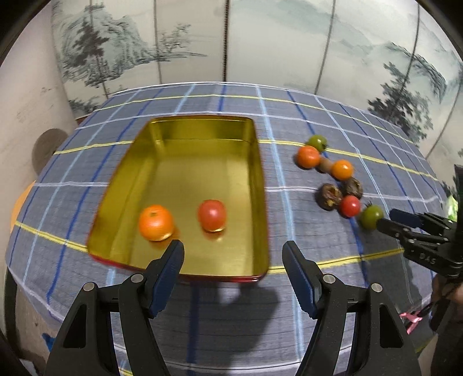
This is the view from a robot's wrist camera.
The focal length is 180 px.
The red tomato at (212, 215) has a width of 3.1 cm.
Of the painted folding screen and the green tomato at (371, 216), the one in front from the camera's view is the green tomato.
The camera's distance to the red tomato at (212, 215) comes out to 18.0 cm.
